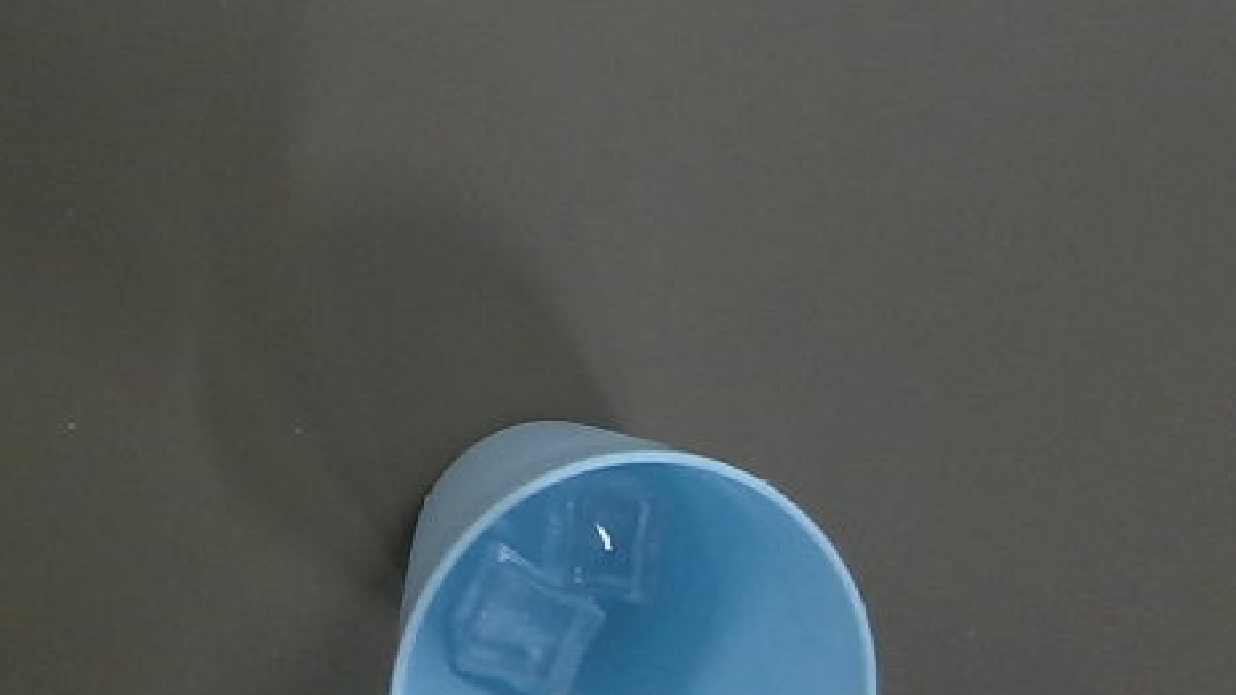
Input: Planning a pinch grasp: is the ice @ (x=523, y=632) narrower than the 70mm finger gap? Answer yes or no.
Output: yes
